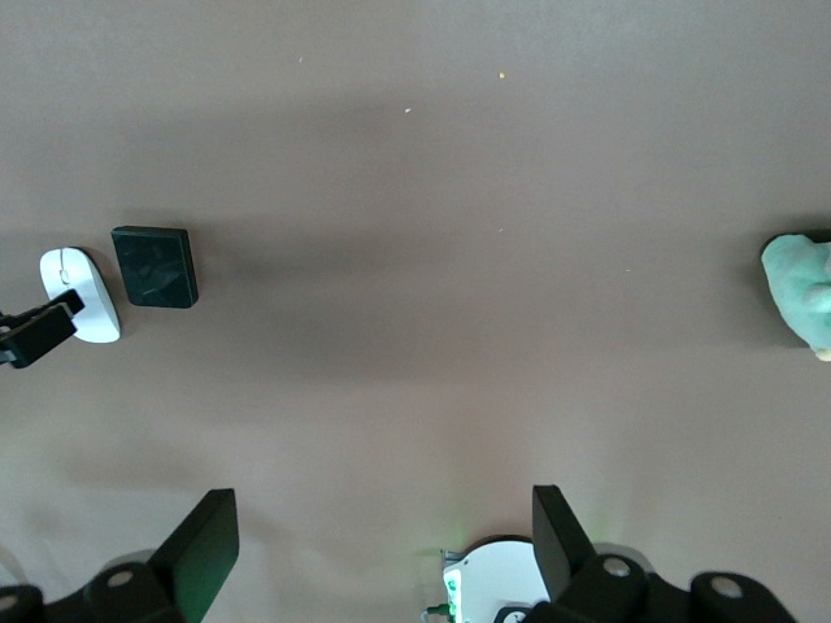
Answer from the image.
In the photo, the green dinosaur plush is found to the right of the gripper.
Along the tool axis, the green dinosaur plush sits beyond the tool tip by 26.6 centimeters.
In the wrist camera image, the vertical offset of the green dinosaur plush from the gripper's pointing line is 7.4 centimeters up.
